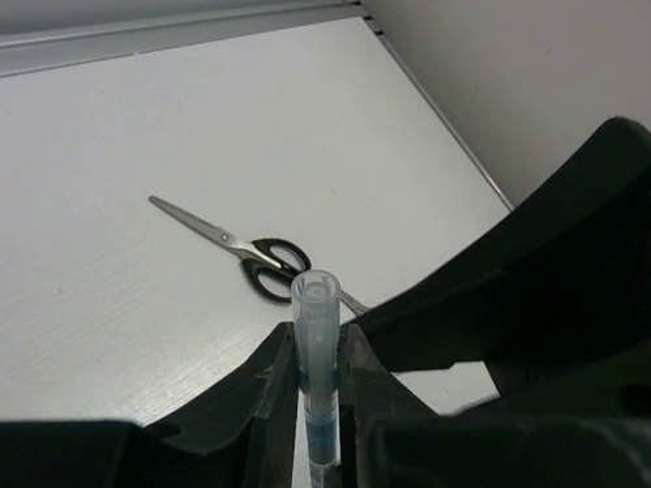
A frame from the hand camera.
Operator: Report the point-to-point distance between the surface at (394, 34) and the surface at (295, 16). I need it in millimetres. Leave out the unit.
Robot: 184
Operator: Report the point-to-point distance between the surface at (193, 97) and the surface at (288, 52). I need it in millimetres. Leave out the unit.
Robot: 164
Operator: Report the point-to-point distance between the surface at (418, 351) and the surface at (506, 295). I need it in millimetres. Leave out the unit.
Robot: 35
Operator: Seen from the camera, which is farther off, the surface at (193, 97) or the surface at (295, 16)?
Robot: surface at (295, 16)
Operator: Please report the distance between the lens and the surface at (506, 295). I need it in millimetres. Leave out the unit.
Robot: 160
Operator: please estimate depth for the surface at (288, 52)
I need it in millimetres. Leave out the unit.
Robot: 632
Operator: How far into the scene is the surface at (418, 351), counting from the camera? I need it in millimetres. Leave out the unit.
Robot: 173
